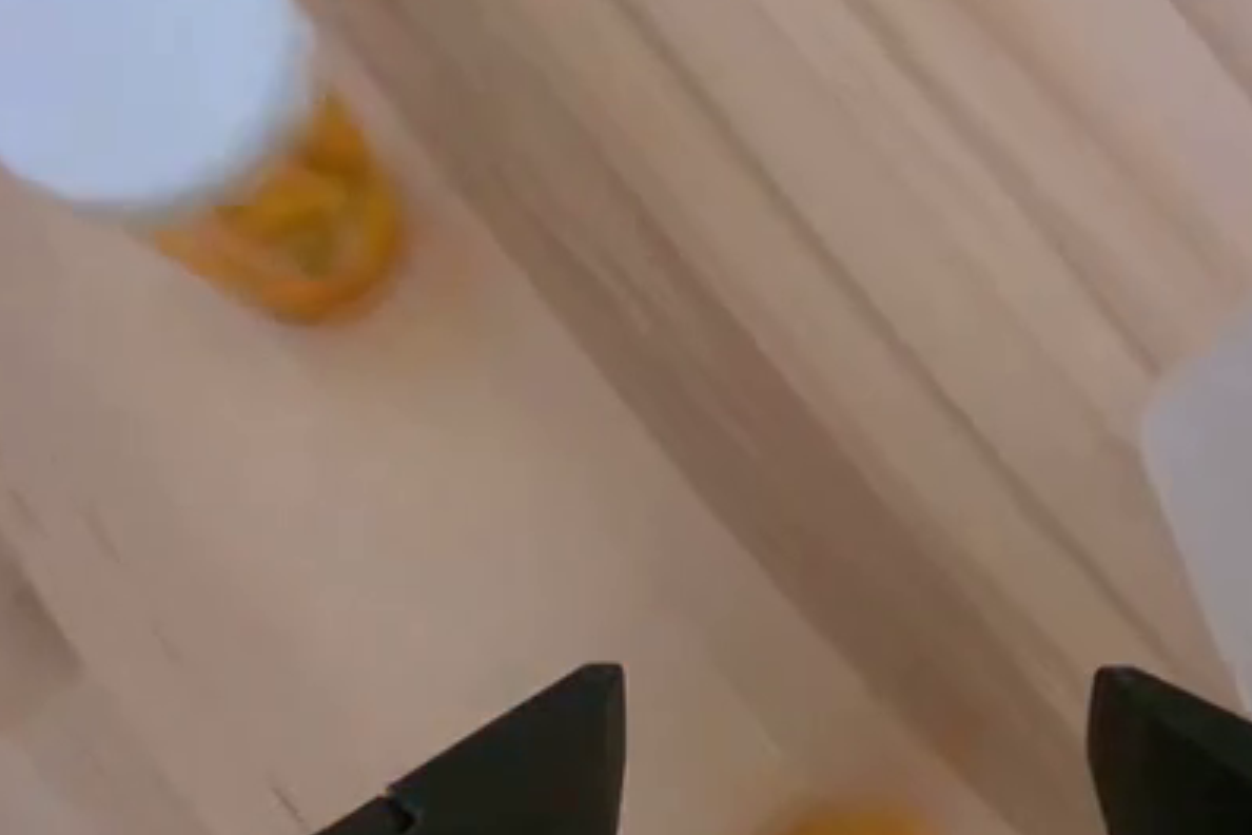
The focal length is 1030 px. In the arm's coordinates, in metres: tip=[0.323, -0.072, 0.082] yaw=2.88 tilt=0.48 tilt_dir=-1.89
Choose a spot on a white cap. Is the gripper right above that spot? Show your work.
White cap: pixel (124, 58)
Where the gripper would land: (815, 683)
Error right in the picture ≈ -0.098 m
Error up in the picture ≈ 0.084 m
Picture right, in the arm's axes = (cos(yaw), sin(yaw)) = (cos(2.88), sin(2.88)) = (-0.966, 0.259)
Picture up, in the arm's axes = (-sin(yaw), cos(yaw)) = (-0.259, -0.966)
Move = error right × picture right + error up × picture up = -0.098 × (-0.966, 0.259) + 0.084 × (-0.259, -0.966) = (0.073, -0.107) m
New position = tip + move = (0.323, -0.072) + (0.073, -0.107) = (0.396, -0.179) m
Distance to move = √(0.073² + (-0.107)²) = 0.130 m
Lined up (within 0.02 m)? 0.130 ≥ 0.02, so no
